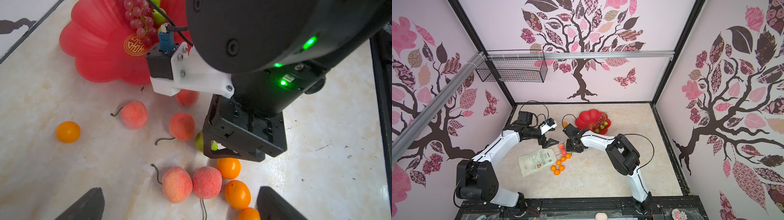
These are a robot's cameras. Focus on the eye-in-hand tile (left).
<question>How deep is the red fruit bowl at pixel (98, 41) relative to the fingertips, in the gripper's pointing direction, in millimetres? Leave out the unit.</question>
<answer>300</answer>
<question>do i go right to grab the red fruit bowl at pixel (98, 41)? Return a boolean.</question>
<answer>false</answer>
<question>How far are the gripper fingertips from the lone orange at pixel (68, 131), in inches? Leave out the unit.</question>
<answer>9.0</answer>
